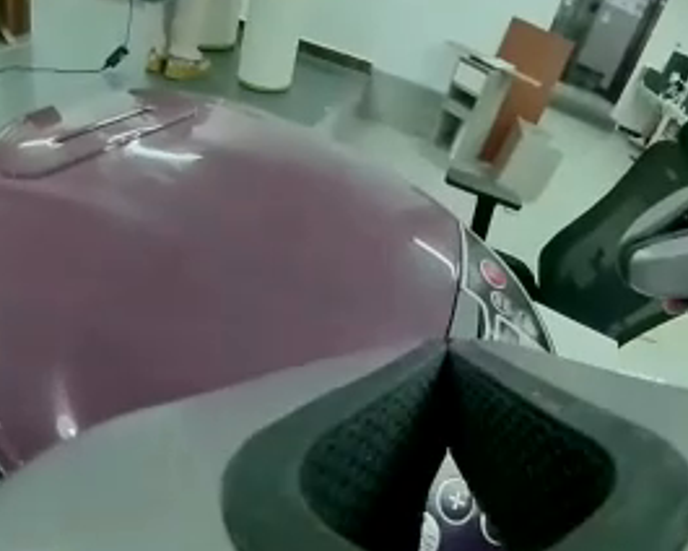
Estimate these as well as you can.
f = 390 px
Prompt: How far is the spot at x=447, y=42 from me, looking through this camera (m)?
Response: 2.18 m

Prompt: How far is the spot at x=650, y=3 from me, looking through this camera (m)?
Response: 3.00 m

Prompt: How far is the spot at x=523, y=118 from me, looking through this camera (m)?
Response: 2.26 m

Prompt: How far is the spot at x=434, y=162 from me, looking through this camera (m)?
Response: 2.33 m

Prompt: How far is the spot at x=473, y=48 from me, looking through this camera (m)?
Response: 2.16 m

